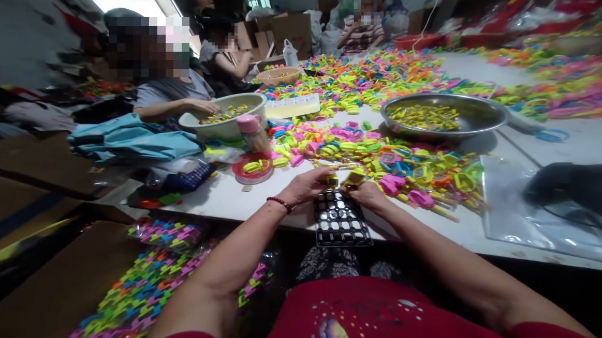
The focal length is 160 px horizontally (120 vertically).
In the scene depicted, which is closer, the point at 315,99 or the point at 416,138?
the point at 416,138

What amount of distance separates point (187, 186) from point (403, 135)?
762mm

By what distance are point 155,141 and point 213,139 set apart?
0.20 metres

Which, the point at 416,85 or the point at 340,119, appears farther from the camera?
the point at 416,85

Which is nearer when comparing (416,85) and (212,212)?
(212,212)

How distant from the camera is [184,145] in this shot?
0.44 m

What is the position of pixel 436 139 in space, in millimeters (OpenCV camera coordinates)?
(432, -125, 516)

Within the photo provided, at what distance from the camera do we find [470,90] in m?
0.75

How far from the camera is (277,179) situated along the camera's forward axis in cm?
54.7

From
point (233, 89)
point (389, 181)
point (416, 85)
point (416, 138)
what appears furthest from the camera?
point (233, 89)

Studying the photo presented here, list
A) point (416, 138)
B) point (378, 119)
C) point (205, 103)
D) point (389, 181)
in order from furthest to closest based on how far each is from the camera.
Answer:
1. point (378, 119)
2. point (205, 103)
3. point (416, 138)
4. point (389, 181)

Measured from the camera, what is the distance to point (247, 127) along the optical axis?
508mm

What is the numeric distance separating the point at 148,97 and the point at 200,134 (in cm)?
33.7

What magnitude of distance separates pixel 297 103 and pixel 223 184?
659 mm

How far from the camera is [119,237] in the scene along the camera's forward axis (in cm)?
60.3

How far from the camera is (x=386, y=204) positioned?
33.8cm

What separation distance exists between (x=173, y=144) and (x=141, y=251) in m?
0.60

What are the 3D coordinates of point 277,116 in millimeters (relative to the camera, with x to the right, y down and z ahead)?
(-117, -352, 812)

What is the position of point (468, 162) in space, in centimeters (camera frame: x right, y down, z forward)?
(49.5, -2.7, 48.0)

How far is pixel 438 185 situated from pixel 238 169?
59.5 centimetres

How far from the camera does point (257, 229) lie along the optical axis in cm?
29.7

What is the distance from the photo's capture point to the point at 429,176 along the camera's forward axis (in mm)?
412

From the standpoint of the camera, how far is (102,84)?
79.89 inches
